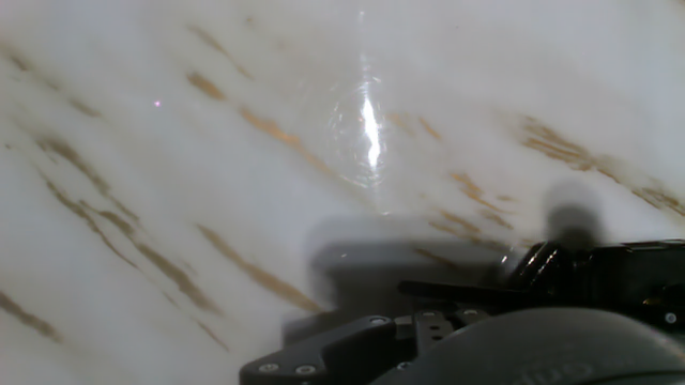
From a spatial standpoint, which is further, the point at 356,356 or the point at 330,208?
the point at 330,208

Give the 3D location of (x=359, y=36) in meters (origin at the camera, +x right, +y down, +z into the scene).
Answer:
(0.005, -0.075, 0.230)

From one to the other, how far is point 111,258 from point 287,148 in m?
0.10

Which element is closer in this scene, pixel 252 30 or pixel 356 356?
pixel 356 356

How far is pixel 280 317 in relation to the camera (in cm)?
23.0

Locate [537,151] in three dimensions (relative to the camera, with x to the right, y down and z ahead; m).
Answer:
(0.090, -0.021, 0.231)

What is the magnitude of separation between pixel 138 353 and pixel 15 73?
0.476 ft

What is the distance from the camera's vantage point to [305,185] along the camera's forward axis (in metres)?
0.23

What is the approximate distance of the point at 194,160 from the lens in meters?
0.23

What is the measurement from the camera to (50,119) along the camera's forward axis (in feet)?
0.75

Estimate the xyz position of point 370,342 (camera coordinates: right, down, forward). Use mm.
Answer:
(6, 39, 128)

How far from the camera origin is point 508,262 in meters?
0.23

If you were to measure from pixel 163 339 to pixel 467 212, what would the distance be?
15.6 cm

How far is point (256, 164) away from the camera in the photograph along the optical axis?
23.0 cm

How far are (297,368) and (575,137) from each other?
0.18m

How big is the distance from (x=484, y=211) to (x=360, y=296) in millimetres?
72

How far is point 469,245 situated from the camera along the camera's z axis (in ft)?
0.76

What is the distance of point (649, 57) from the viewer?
0.23m

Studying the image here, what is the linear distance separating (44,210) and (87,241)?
0.03 meters

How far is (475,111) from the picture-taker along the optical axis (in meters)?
0.23
